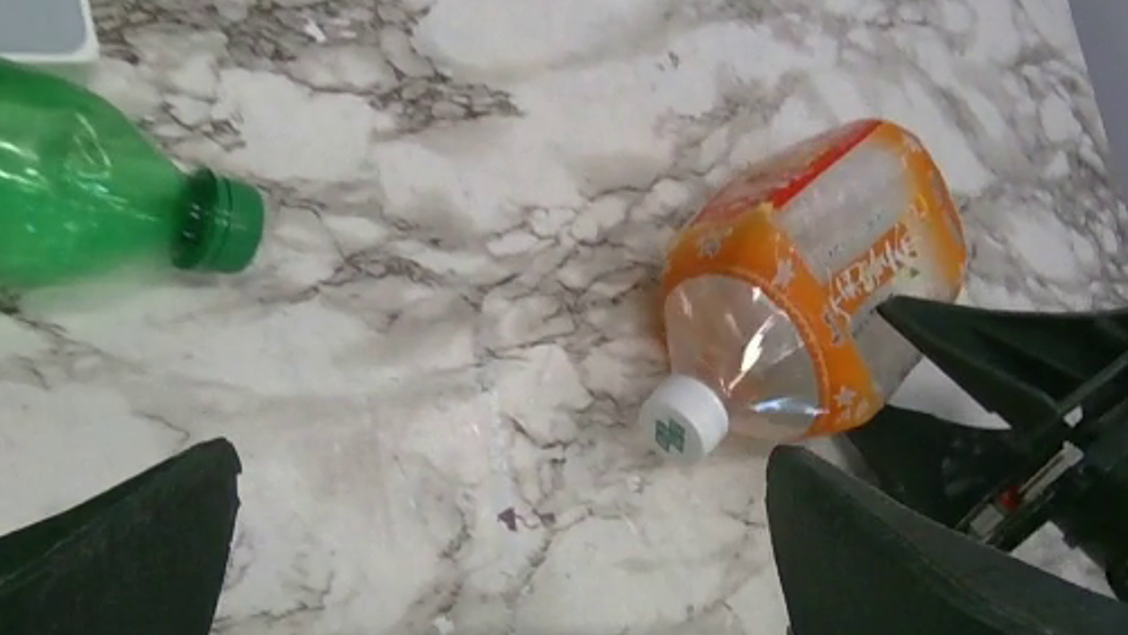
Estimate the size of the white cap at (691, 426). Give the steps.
Actual size ≈ 2.9 cm
Opposite edges: (657, 392), (713, 448)
Apparent size = sqrt((713 - 657)^2 + (448 - 392)^2) = 79 px
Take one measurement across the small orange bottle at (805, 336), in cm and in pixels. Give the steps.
Actual size ≈ 11.4 cm
Opposite edges: (741, 177), (843, 430)
Apparent size = sqrt((843 - 741)^2 + (430 - 177)^2) = 273 px
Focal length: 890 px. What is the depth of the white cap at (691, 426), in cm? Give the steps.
Depth = focal length * actual size / apparent size = 890 * 2.9 / 79 = 32.7 cm
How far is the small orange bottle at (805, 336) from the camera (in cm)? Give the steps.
Depth = focal length * actual size / apparent size = 890 * 11.4 / 273 = 37.2 cm
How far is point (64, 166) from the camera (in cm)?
22.7
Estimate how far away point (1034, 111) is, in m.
0.632
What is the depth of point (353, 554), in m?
0.295
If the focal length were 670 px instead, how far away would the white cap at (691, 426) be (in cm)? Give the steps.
Depth = focal length * actual size / apparent size = 670 * 2.9 / 79 = 24.6 cm
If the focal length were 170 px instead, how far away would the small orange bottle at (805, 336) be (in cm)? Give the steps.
Depth = focal length * actual size / apparent size = 170 * 11.4 / 273 = 7.1 cm
